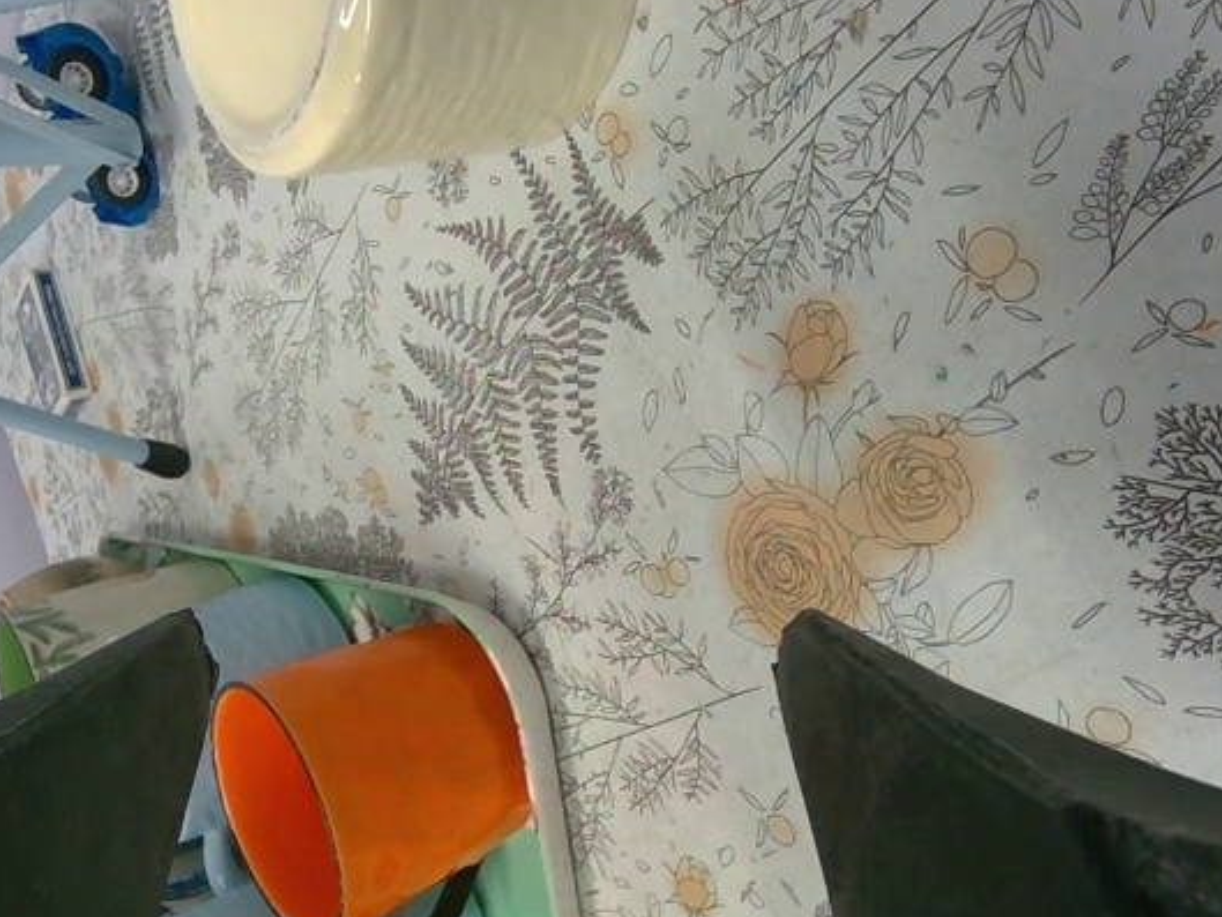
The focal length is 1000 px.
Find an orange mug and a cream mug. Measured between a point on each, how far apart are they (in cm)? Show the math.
Orange mug: at (368, 740), depth ~ 30.5 cm
Cream mug: at (375, 51), depth ~ 20.6 cm
Difference in the image plane ~ 16.6 cm
Depth difference = 30.5 - 20.6 = 9.9 cm
Total distance = sqrt(difference in the image plane**2 + depth difference**2) = sqrt(16.6**2 + 9.9**2) = 19.3 cm
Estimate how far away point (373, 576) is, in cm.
41.9
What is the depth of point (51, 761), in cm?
9.7
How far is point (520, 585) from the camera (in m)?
0.341
